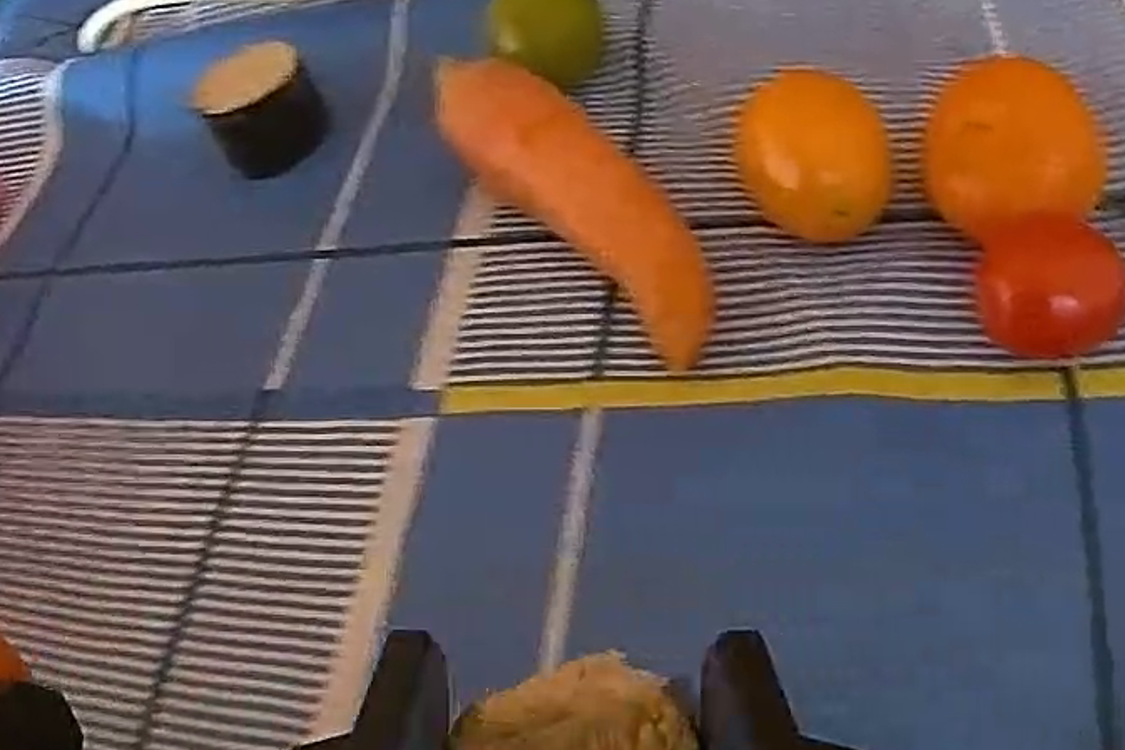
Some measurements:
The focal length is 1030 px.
Q1. If they were exactly equal in size, which would fill less of the frame: the dark cylinder at [258, 111] or the tomato at [1050, 284]?
[a] the tomato
[b] the dark cylinder
A1. [b] the dark cylinder

Q2. Of the two upright gridlines in a rule-of-thirds overlay, which one, right or left, is closer to the tomato at [1050, 284]?
[a] left
[b] right
A2. [b] right

Q3. Assuming the dark cylinder at [258, 111] and the tomato at [1050, 284] were identical in real size, which would cover more pixels, the dark cylinder at [258, 111] or the tomato at [1050, 284]?
[a] the tomato
[b] the dark cylinder
A3. [a] the tomato

Q4. If this photo were cropped to just its left half, would most of the dark cylinder at [258, 111] survive the crop?
[a] no
[b] yes
A4. [b] yes

Q5. Which should a helper touch first if told to work through the objects from left to right in this photo, the tomato at [1050, 284] or the carrot at [577, 206]?
[a] the tomato
[b] the carrot
A5. [b] the carrot

